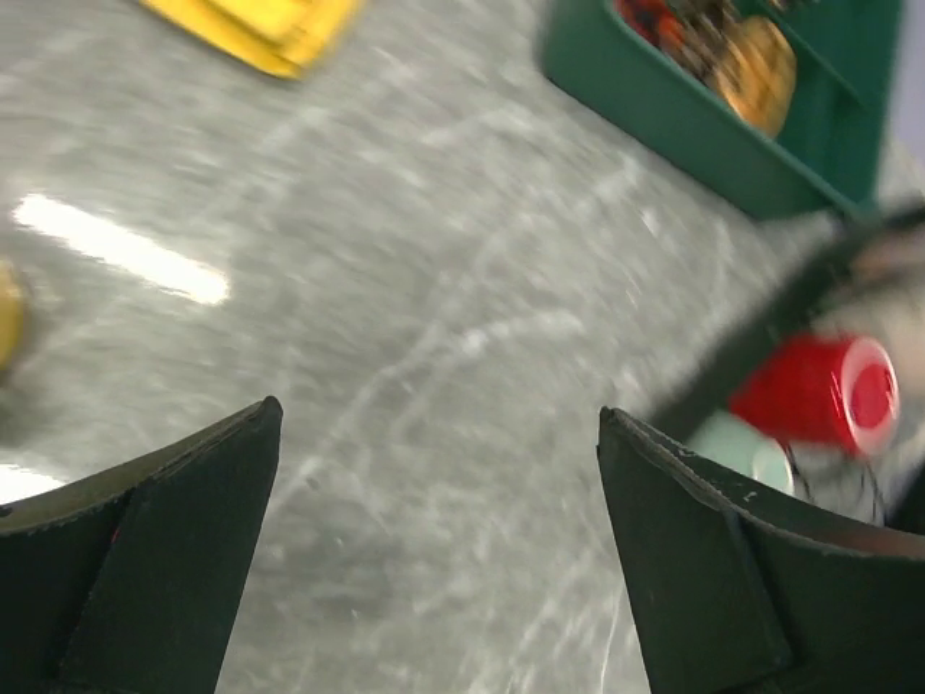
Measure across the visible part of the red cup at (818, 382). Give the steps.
Physical size ~ 7.5 cm
Endpoints: (808, 441), (826, 338)
Size in pixels = sqrt((826 - 808)**2 + (441 - 338)**2) = 105 px
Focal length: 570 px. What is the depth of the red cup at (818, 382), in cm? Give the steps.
Depth = focal length * physical size / size in pixels = 570 * 7.5 / 105 = 40.7 cm
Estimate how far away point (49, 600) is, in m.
0.066
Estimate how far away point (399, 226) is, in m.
0.351
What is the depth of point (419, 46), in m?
0.361
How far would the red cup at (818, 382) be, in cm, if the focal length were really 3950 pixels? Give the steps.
Depth = focal length * physical size / size in pixels = 3950 * 7.5 / 105 = 282.1 cm
